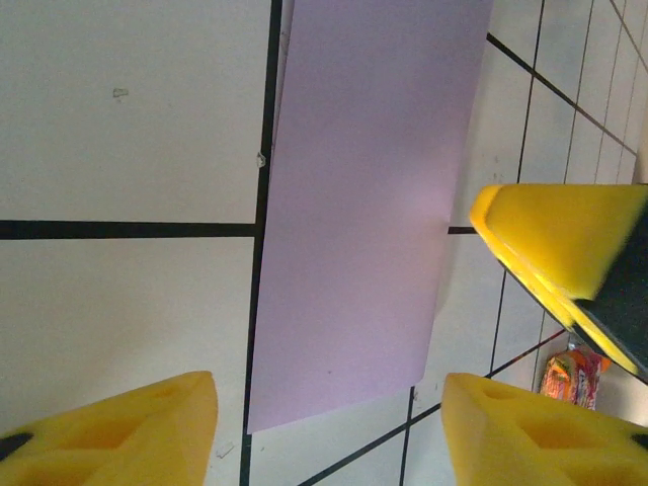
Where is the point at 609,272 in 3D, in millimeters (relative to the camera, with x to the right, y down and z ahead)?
(74, 7, 103)

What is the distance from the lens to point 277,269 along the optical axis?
0.428ft

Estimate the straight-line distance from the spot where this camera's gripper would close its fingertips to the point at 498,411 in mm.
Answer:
38

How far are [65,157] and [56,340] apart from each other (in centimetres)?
4.1

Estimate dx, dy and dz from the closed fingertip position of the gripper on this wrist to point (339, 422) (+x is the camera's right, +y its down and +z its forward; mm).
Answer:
(6, 39, 71)

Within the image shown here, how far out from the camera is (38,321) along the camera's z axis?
0.086 metres

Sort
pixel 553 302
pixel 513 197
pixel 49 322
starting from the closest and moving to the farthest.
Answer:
pixel 49 322, pixel 513 197, pixel 553 302

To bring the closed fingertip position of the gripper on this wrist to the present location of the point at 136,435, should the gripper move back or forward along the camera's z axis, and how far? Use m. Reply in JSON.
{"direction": "back", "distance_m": 0.030}

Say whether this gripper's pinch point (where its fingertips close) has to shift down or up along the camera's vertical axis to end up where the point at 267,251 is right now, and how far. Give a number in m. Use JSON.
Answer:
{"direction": "up", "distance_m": 0.032}

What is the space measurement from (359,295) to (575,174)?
0.290m

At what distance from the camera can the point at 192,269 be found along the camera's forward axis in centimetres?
10.9

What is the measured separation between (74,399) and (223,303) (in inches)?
1.68

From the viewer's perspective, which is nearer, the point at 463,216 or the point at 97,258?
the point at 97,258

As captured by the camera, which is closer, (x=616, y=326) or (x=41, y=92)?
(x=41, y=92)

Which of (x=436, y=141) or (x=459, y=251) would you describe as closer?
(x=436, y=141)

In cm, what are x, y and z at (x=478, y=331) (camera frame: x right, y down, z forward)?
(9.8, 5.4, 25.0)

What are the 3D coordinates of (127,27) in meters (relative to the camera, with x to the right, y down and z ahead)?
(-0.044, -0.049, 0.089)

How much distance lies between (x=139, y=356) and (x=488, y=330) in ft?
0.737

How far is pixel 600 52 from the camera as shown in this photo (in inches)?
13.67

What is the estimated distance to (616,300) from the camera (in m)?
0.103

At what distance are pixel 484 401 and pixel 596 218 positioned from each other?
6.4 cm

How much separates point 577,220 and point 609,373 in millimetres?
650

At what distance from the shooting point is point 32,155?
0.081 meters

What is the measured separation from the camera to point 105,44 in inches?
3.42

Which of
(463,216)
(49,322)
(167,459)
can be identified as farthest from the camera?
(463,216)

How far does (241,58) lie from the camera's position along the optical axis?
0.361 ft

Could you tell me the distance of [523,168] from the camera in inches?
10.34
